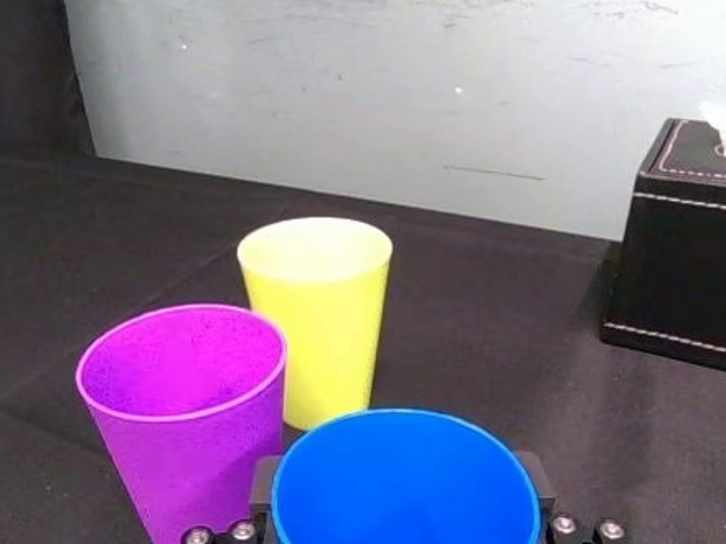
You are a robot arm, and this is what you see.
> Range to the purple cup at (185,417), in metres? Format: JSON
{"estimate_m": 0.173}
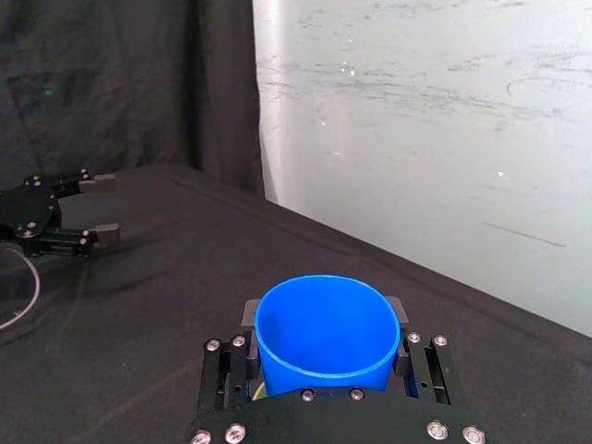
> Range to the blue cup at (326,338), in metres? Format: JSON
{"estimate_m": 0.192}
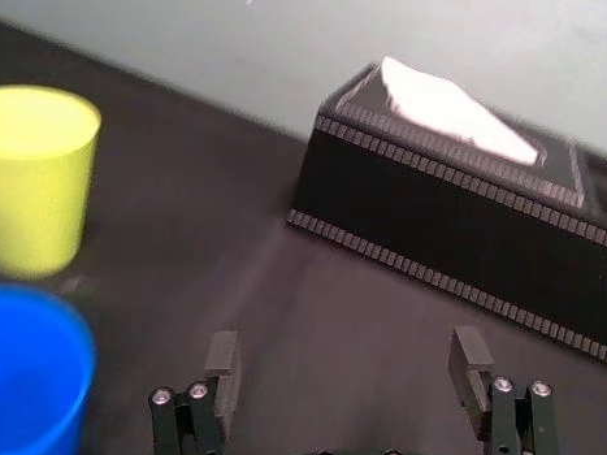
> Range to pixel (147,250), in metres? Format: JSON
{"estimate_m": 0.313}
